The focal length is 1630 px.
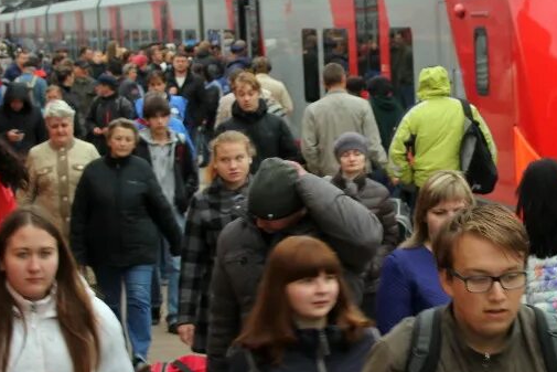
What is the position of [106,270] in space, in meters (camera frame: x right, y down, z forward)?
(-0.94, 0.46, 9.01)

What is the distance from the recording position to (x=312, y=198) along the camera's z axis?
18.2 ft

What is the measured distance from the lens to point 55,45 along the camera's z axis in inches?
1925

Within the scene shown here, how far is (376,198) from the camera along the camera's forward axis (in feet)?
23.0

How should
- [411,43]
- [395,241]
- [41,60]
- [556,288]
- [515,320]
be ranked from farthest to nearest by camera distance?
[41,60], [411,43], [395,241], [556,288], [515,320]

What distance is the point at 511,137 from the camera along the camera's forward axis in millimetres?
11933

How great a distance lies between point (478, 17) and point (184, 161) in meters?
3.27

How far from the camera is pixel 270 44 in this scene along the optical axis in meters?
22.1

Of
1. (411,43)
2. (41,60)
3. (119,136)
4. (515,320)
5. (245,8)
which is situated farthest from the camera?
(41,60)

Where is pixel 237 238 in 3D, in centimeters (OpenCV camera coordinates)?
(-14, 18, 573)

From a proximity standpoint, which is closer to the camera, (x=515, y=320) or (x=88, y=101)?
(x=515, y=320)

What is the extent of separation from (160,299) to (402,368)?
8.01 metres

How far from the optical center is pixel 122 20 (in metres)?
38.2

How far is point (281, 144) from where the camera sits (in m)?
10.7

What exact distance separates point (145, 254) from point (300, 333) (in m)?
4.54

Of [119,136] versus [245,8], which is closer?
[119,136]

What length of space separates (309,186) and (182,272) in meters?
1.84

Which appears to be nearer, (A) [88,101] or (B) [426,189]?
(B) [426,189]

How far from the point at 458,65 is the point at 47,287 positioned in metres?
9.10

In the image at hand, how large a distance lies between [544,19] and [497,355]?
8.07m

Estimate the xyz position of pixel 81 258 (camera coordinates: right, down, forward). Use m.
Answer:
(-1.05, 0.39, 8.86)

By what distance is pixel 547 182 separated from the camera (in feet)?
17.4

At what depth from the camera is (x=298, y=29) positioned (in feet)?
66.3
